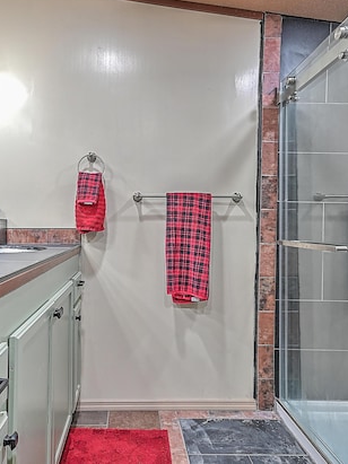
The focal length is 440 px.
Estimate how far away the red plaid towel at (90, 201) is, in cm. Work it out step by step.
Edges: (90, 171), (90, 232)
Physical size ≈ 32.1 cm
Size in the image = 232 - 171 = 61 px
Depth = focal length × physical size / size in the image = 440 × 32.1 / 61 = 231.5 cm
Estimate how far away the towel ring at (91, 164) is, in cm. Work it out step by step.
Edges: (77, 164), (105, 164)
Physical size ≈ 15.2 cm
Size in the image = 105 - 77 = 28 px
Depth = focal length × physical size / size in the image = 440 × 15.2 / 28 = 238.9 cm
